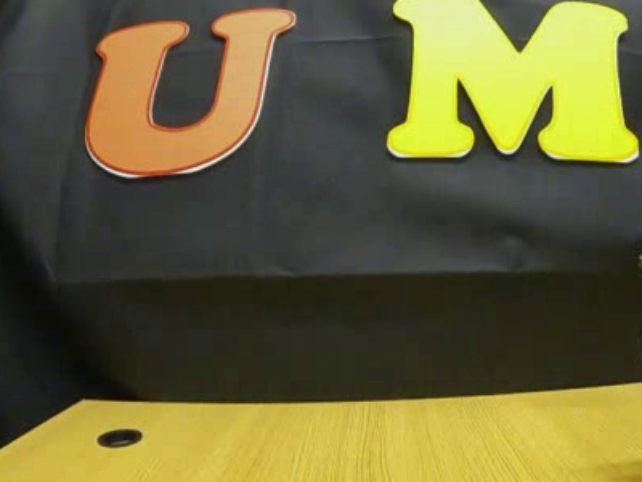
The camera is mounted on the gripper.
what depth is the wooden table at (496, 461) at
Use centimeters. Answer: About 37.6 cm from the camera.
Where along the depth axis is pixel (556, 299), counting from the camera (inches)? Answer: About 23.4 in from the camera.
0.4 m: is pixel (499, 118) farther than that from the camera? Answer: yes
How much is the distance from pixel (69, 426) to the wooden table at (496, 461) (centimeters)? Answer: It's about 46.6 cm.
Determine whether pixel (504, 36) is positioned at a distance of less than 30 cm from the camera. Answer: no
